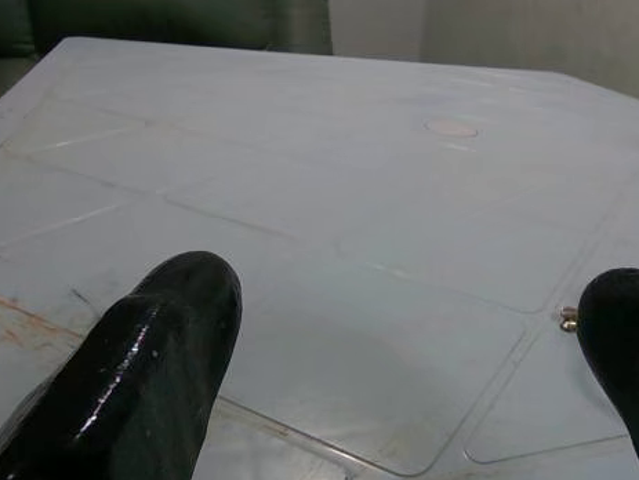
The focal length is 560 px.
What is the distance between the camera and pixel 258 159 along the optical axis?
0.408 meters

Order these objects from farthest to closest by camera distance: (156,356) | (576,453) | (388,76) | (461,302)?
(388,76) → (461,302) → (576,453) → (156,356)

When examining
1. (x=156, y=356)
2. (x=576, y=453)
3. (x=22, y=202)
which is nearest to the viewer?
(x=156, y=356)

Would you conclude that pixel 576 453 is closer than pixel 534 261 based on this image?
Yes

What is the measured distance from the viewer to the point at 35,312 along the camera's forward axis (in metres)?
0.230

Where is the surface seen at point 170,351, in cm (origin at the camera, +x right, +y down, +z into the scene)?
(-1.8, 1.4, 7.2)

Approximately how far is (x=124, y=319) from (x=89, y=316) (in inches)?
6.61

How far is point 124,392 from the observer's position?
0.210 feet

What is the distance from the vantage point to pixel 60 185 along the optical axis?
0.343m

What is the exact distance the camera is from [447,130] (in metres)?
0.517

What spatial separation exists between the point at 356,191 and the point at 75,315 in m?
0.192

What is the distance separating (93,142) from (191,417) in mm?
377

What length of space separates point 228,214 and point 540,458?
0.207 meters

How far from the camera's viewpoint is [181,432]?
0.255 ft

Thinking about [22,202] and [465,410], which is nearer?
[465,410]

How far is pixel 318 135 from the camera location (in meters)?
0.468

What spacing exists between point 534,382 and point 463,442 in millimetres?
45

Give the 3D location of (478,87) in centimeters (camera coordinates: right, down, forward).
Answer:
(21.1, -20.3, 73.1)

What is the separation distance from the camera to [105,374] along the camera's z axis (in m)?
0.065

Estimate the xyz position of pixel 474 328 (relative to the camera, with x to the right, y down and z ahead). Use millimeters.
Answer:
(66, 38, 234)

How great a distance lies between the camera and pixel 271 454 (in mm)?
172

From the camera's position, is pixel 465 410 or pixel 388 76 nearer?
pixel 465 410

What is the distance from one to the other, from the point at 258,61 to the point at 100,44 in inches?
7.84
